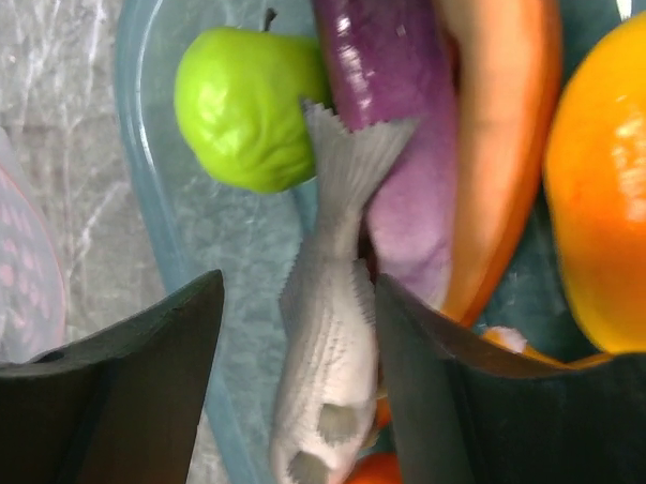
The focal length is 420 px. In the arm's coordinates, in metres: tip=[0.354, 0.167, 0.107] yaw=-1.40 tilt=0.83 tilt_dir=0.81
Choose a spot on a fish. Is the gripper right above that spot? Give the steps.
Fish: at (326, 398)
Going straight down, the gripper lands at: (327, 266)
Offset right in the picture ≈ 0.001 m
Offset up in the picture ≈ -0.060 m
Picture right, in the arm's axes = (cos(yaw), sin(yaw)) = (cos(-1.40), sin(-1.40)) = (0.170, -0.985)
Picture up, in the arm's axes = (-sin(yaw), cos(yaw)) = (0.985, 0.170)
Move = offset right × picture right + offset up × picture up = 0.001 × (0.170, -0.985) + (-0.060) × (0.985, 0.170) = (-0.059, -0.011) m
New position = tip + move = (0.354, 0.167) + (-0.059, -0.011) = (0.295, 0.156) m
Length of the move = √((-0.059)² + (-0.011)²) = 0.060 m
Lined up (within 0.02 m)? 0.060 ≥ 0.02, so no
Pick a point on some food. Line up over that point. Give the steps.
Food: at (595, 178)
Going straight down, the gripper lands at: (327, 266)
Offset right in the picture ≈ 0.085 m
Offset up in the picture ≈ 0.037 m
Picture right, in the arm's axes = (cos(yaw), sin(yaw)) = (cos(-1.40), sin(-1.40)) = (0.170, -0.985)
Picture up, in the arm's axes = (-sin(yaw), cos(yaw)) = (0.985, 0.170)
Move = offset right × picture right + offset up × picture up = 0.085 × (0.170, -0.985) + 0.037 × (0.985, 0.170) = (0.051, -0.077) m
New position = tip + move = (0.354, 0.167) + (0.051, -0.077) = (0.405, 0.090) m
Length of the move = √(0.051² + (-0.077)²) = 0.092 m
Lined up to begin with (within 0.02 m)? 0.092 ≥ 0.02, so no
